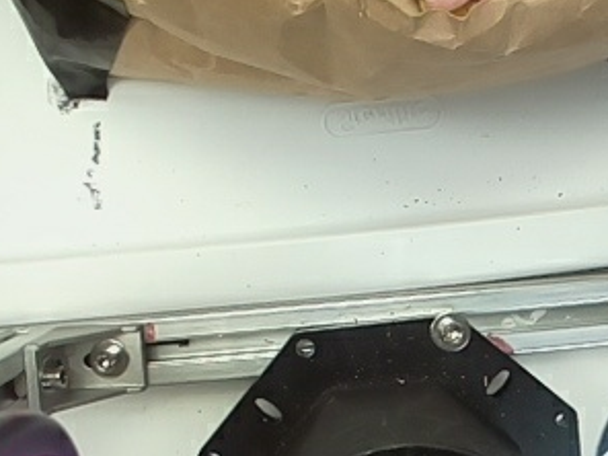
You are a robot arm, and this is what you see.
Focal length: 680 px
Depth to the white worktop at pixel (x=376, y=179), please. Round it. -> 29 centimetres, roughly.
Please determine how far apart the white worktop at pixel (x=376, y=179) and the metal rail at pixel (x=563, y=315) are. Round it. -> That's roughly 10 centimetres.
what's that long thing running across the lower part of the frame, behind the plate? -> A metal rail
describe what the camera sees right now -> A crumpled brown paper item sits on a white surface at the top, with a metal rail, a corner bracket and a black mounting plate below it.
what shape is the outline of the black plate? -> Angular, with cut-off corners
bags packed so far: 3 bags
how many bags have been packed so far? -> 3 bags have been packed so far.
